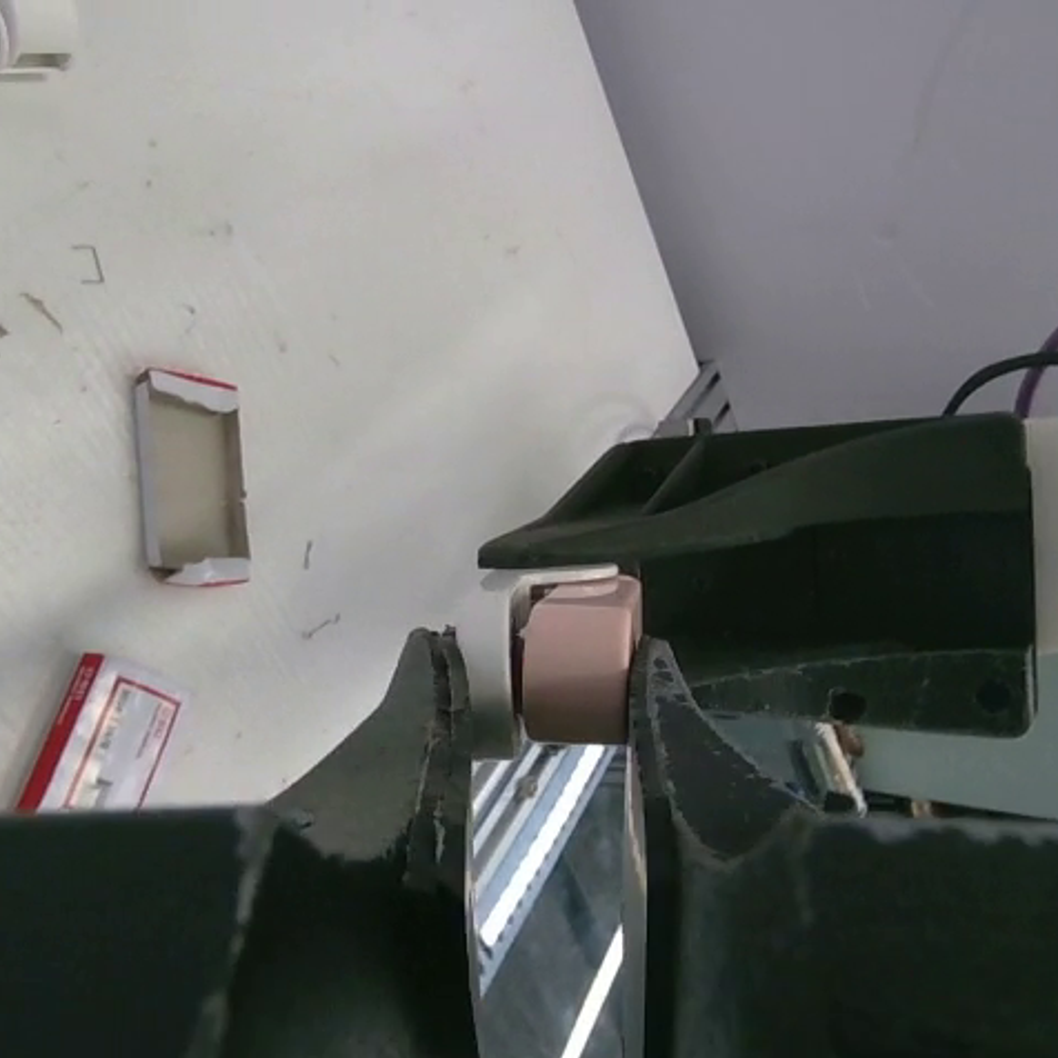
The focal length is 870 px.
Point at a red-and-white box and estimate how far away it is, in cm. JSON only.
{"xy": [105, 743], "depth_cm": 27.5}
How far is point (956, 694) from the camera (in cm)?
19.9
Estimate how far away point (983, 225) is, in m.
0.620
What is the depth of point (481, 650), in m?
0.127
